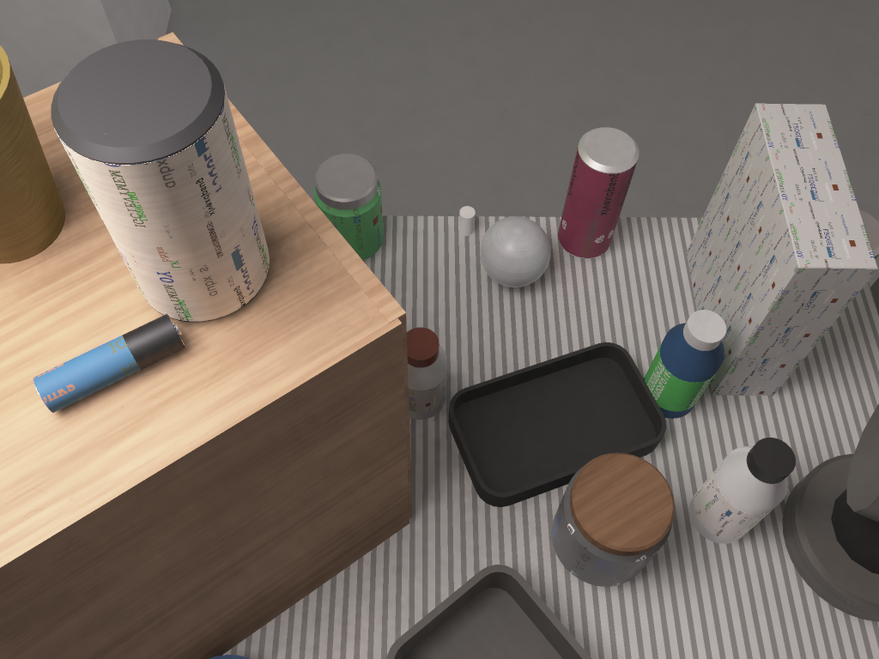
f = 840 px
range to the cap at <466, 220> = 82cm
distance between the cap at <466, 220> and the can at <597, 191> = 14cm
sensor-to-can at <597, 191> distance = 74cm
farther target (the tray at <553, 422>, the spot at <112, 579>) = the tray at <553, 422>
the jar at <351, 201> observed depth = 74cm
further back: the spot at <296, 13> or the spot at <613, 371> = the spot at <296, 13>
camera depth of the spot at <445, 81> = 187cm
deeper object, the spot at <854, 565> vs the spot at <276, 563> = the spot at <854, 565>
